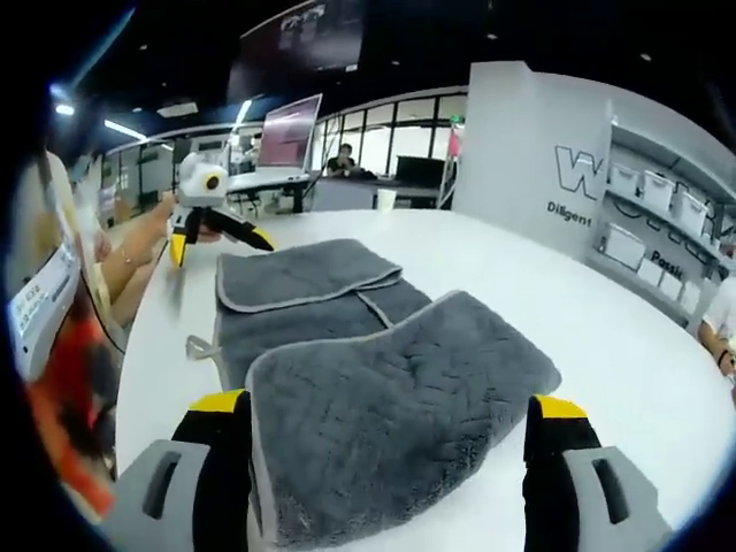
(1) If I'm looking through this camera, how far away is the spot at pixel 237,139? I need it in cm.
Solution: Approximately 428.9 centimeters
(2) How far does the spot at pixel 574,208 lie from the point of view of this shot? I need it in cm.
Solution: Approximately 178.8 centimeters
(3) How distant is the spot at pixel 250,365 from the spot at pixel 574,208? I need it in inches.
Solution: Approximately 108.3 inches
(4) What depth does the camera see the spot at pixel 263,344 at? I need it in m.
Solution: Approximately 0.209 meters
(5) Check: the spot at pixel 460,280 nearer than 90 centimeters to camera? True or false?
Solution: True
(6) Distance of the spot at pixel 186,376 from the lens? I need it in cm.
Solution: Approximately 15.8 centimeters
